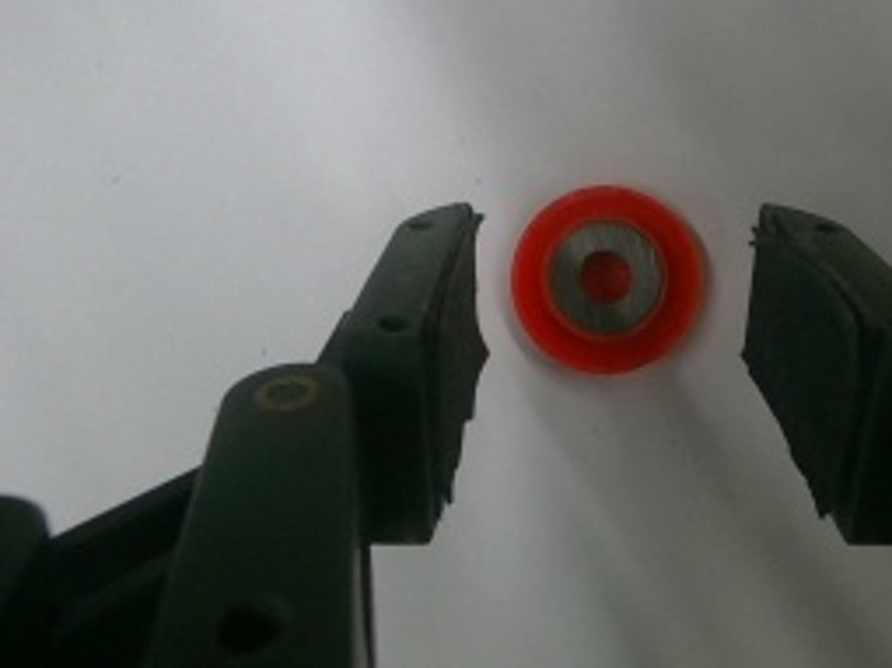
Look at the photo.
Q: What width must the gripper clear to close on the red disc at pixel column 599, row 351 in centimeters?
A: 2.9
